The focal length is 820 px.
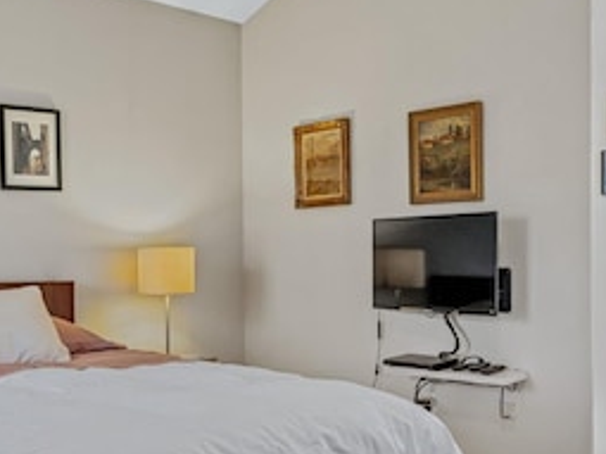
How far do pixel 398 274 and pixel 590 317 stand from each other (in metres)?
0.95

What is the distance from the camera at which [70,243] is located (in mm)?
4365

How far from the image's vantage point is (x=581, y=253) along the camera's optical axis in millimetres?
3681

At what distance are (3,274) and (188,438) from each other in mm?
2482

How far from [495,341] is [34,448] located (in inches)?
105

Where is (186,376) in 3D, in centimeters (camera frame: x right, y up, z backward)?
(-40, -52, -279)

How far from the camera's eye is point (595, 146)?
12.2ft

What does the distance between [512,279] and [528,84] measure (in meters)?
0.89

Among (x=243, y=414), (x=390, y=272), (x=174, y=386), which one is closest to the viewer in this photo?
(x=243, y=414)

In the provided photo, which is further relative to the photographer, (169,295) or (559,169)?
(169,295)

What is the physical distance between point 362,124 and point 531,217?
3.74 ft

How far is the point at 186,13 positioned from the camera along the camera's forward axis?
5.03m

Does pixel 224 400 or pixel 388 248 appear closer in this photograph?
pixel 224 400

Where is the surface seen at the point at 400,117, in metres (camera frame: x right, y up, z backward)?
(0.50, 0.56, -4.41)

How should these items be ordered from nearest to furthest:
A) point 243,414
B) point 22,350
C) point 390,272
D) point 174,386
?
1. point 243,414
2. point 174,386
3. point 22,350
4. point 390,272

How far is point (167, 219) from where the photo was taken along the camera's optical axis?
191 inches

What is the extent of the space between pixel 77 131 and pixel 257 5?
1.46 metres

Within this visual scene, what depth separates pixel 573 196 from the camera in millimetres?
3719

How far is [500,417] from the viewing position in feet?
12.9

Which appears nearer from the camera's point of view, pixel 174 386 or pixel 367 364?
pixel 174 386

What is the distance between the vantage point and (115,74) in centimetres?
465

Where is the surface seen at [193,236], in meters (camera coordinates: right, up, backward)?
(-0.67, -0.06, -4.99)

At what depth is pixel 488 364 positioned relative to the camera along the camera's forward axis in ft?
12.8
